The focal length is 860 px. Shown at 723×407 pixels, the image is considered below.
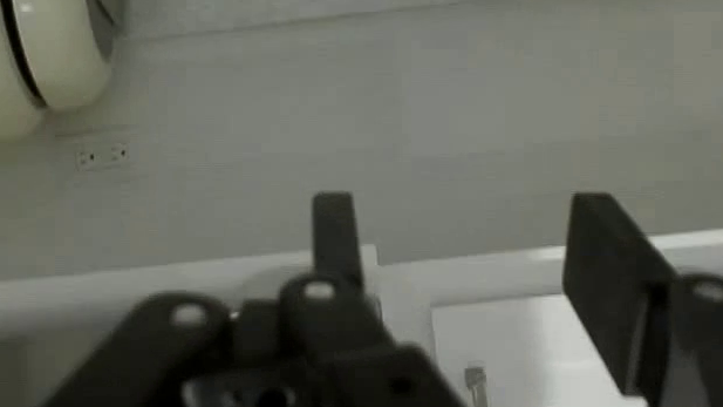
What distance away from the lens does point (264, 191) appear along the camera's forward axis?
3.495ft

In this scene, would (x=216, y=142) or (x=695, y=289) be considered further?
(x=216, y=142)

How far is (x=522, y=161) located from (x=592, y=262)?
0.918 meters

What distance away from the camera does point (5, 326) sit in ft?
1.511

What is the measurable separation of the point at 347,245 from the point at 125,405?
54 mm

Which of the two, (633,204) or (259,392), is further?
(633,204)

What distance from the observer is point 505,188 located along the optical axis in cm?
105.8

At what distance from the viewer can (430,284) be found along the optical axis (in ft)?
2.428

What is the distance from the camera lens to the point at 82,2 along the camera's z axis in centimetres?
89.4

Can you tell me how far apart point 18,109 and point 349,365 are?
890 mm

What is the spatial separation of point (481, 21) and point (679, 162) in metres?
0.292

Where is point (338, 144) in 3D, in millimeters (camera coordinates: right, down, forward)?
(-30, -74, 1068)

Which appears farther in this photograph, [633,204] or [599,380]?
[633,204]

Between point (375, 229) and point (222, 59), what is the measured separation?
0.958 feet

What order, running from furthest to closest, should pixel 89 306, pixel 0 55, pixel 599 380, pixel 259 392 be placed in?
1. pixel 0 55
2. pixel 599 380
3. pixel 89 306
4. pixel 259 392

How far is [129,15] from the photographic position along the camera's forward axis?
1.088 metres

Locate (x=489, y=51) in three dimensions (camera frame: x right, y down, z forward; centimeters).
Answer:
(15.8, -19.1, 107.5)

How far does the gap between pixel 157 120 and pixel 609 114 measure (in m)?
0.561

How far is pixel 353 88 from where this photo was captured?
1075mm

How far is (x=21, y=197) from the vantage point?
107.3cm

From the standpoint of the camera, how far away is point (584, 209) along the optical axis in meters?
0.162

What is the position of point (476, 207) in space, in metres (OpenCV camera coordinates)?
(0.138, 0.003, 1.056)

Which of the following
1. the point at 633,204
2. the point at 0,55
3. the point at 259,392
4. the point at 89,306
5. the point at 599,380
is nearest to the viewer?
the point at 259,392
